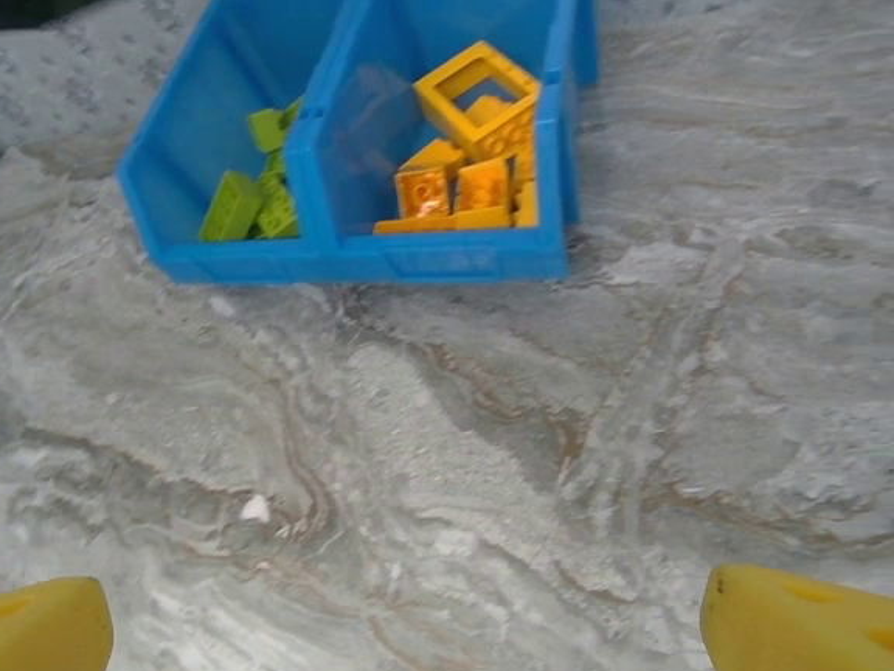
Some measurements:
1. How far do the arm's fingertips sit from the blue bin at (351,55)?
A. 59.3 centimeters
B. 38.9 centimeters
B
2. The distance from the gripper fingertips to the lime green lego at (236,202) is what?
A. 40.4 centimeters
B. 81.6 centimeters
A
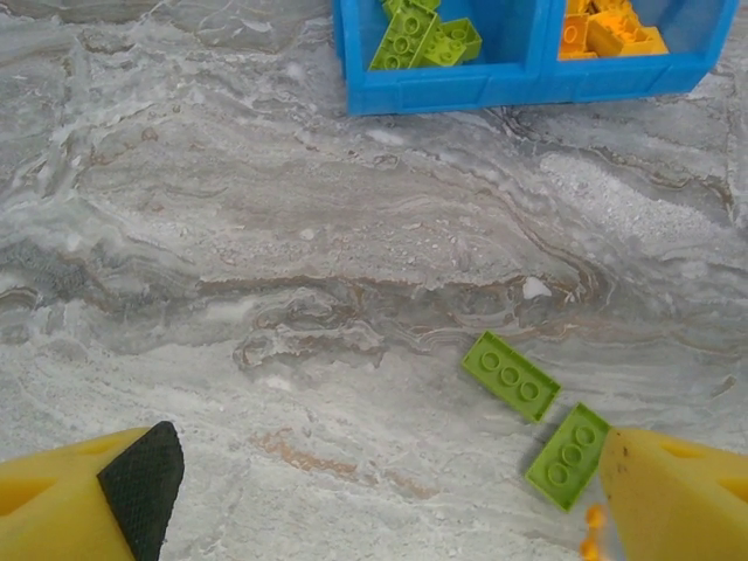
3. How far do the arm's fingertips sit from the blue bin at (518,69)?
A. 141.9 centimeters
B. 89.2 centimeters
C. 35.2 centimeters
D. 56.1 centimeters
C
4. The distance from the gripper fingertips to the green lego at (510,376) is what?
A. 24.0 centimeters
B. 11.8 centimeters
A
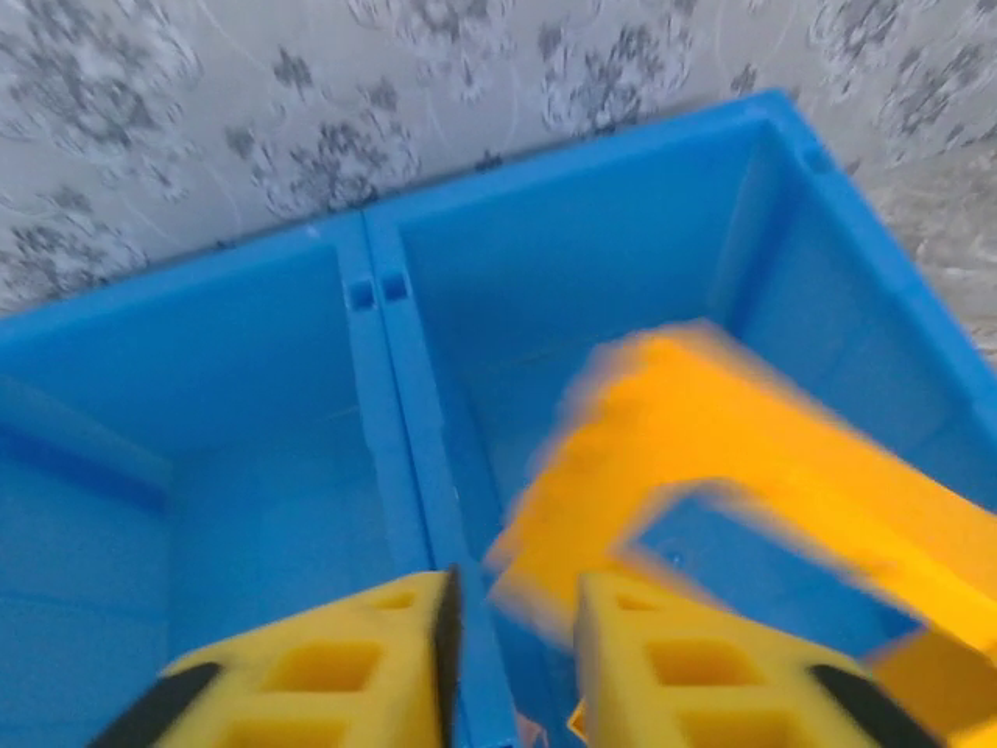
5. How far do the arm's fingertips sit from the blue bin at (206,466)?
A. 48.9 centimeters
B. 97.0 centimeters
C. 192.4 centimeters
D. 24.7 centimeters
D
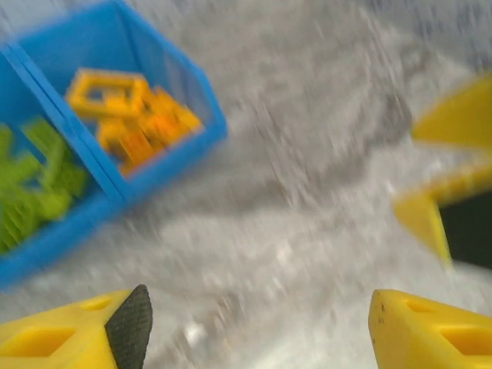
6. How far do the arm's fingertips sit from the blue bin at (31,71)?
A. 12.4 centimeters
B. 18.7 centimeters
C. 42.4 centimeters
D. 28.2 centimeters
C
